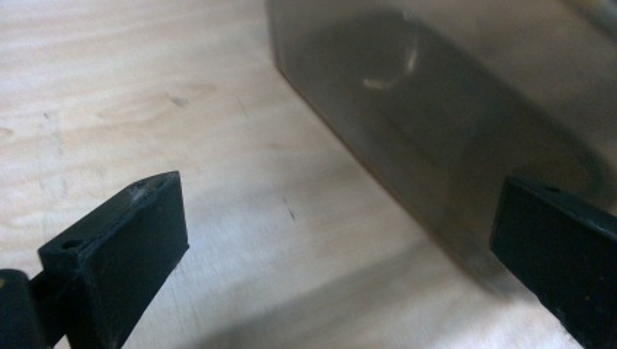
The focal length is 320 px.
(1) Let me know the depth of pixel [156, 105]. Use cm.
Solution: It's 16.9 centimetres away.
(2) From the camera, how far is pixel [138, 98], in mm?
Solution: The camera is 170 millimetres from pixel [138, 98].
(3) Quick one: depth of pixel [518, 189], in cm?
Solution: Pixel [518, 189] sits about 8.1 centimetres away.
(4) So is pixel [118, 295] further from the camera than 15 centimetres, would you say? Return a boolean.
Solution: False
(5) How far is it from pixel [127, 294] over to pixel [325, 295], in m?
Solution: That's roughly 0.080 metres.
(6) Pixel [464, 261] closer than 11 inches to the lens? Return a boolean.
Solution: True
